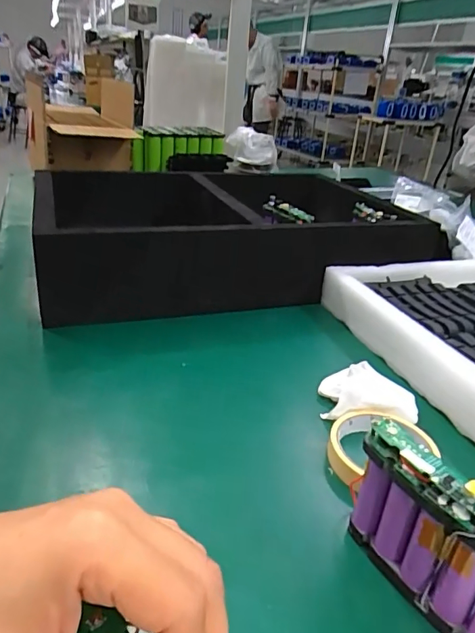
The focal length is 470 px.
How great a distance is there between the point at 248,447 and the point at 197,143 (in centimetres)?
92.0

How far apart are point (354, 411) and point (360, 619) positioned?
172 mm

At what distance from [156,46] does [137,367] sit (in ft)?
8.285

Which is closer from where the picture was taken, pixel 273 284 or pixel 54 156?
pixel 273 284

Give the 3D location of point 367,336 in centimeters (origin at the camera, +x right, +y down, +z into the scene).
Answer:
(16.0, 2.3, 58.2)

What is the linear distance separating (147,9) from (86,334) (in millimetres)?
2461

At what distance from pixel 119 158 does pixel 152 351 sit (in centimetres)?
65.7

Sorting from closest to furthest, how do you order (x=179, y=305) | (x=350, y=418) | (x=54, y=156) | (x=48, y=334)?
(x=350, y=418), (x=48, y=334), (x=179, y=305), (x=54, y=156)

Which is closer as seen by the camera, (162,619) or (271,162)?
(162,619)

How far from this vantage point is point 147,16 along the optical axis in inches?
93.05

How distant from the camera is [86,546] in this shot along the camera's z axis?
154 millimetres

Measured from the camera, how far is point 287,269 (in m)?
0.635

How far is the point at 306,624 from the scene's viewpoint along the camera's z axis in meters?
0.286

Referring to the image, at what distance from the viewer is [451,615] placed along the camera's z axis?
27.9 cm

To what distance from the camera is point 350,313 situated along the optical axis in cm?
60.5

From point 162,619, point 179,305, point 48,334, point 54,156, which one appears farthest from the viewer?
point 54,156

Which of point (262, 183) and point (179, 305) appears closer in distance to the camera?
point (179, 305)

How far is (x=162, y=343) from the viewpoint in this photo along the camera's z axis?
53.7 centimetres

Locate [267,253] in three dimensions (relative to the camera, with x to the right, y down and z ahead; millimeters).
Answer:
(39, -83, 611)

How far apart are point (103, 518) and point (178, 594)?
3.5 cm

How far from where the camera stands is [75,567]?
0.152 metres

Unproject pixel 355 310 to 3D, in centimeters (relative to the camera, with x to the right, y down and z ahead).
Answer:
(14.8, -0.8, 59.1)

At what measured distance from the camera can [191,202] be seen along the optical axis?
2.450 ft
